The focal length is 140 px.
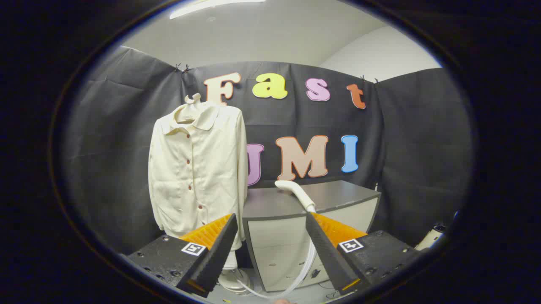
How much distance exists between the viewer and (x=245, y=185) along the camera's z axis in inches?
18.65

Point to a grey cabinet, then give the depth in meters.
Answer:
(338, 196), 0.426 meters

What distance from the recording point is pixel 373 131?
2.705ft

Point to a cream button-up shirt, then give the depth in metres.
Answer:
[196,169], 0.400 metres

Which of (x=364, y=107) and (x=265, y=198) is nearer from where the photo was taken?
(x=265, y=198)

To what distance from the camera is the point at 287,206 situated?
16.05 inches

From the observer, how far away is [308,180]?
84.1 cm

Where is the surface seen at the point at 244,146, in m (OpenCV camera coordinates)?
(-0.105, -0.036, 0.471)

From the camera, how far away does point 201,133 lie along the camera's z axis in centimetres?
41.2

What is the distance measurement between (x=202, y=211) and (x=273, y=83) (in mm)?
904

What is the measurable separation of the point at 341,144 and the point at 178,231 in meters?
1.056

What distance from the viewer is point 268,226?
34.3cm

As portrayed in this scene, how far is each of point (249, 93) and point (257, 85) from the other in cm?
8.2

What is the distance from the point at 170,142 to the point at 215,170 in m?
0.229

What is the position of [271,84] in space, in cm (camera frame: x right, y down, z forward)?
(-1.7, -54.3, 79.2)

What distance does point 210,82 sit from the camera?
0.746 meters

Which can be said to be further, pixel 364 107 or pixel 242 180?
pixel 364 107

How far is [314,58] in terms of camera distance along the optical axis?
1508 mm

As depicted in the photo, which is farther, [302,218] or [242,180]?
[242,180]
